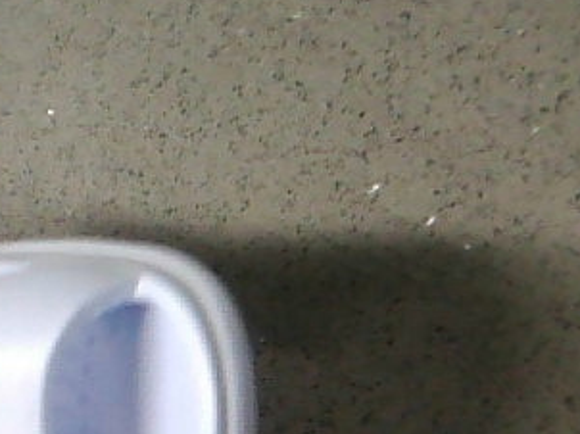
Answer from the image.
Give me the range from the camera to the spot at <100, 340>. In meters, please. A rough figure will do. approximately 0.25 m
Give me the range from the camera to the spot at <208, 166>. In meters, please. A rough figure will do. approximately 0.42 m
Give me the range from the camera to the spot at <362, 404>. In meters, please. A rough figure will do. approximately 0.33 m
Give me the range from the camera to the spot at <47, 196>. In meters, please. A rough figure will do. approximately 0.49 m
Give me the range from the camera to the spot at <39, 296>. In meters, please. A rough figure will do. approximately 0.24 m
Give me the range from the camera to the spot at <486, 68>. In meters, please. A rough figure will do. approximately 0.35 m
